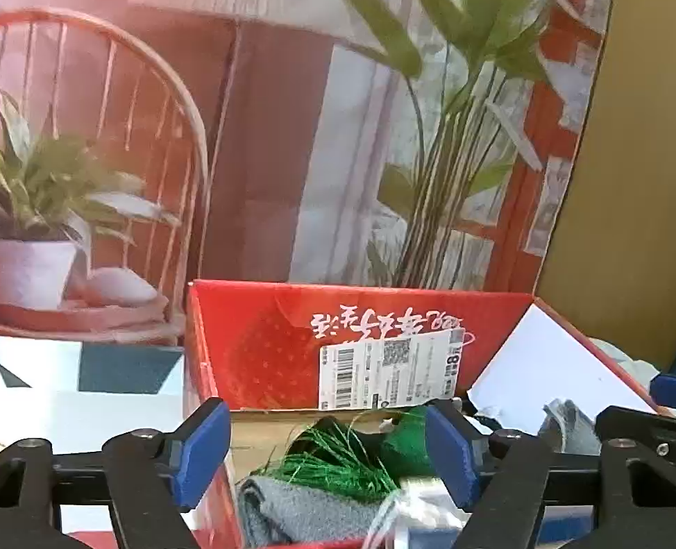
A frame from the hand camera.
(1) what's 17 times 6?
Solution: 17 times 6 is 102.
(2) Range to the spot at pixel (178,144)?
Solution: 513 mm.
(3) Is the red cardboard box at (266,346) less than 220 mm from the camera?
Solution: No.
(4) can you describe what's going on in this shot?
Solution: a gripper with blue pads on its fingers is hovering over an open red box holding a grey cloth, some shiny green strands and other odds and ends. behind it is a backdrop printed with a chair and leafy plants, next to a plain yellowish-brown surface on the right.
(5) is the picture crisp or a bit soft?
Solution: a bit soft and grainy
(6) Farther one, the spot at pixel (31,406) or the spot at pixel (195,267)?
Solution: The spot at pixel (195,267).
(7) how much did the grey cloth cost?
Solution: i can't tell what it cost from a photo.
